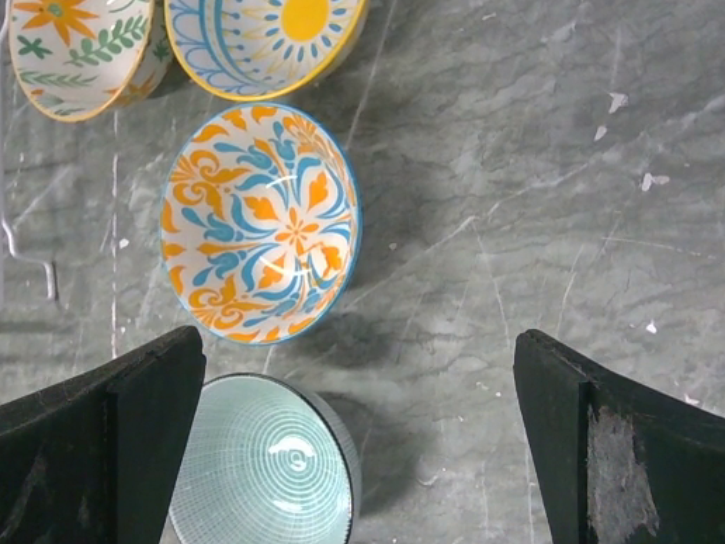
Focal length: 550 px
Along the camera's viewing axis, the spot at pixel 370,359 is 31.0 centimetres out.
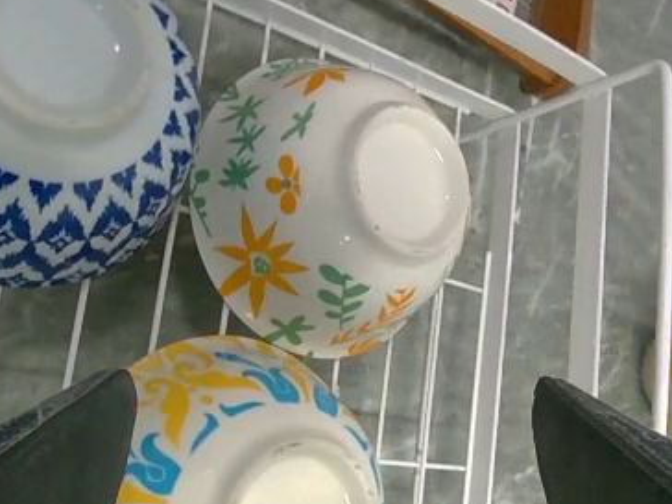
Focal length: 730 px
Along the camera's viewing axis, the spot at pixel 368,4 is 39.0 centimetres out.
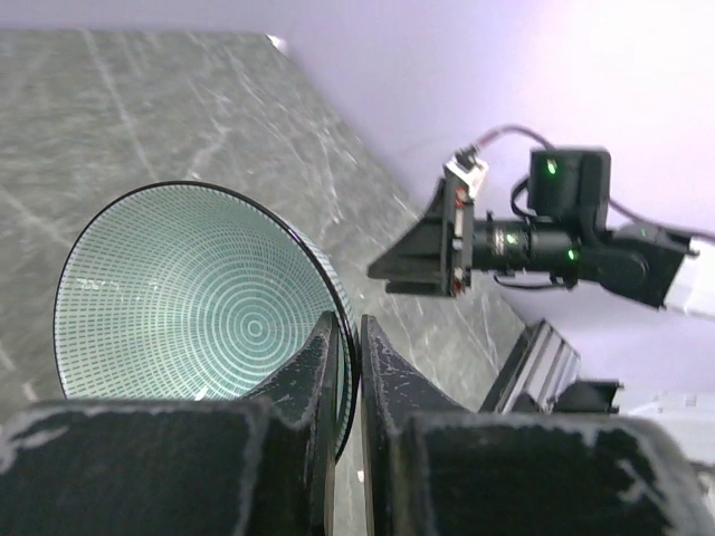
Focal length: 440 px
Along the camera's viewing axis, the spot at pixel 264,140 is 63.1 centimetres out.
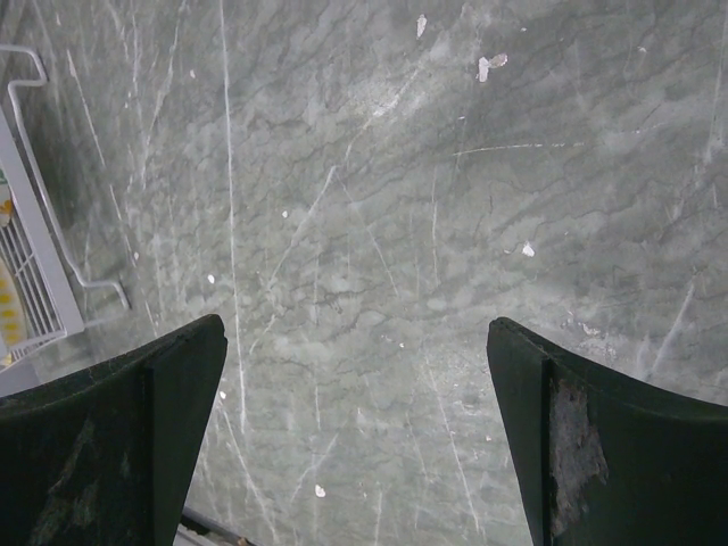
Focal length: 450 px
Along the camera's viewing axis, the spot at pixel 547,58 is 14.6 centimetres out.
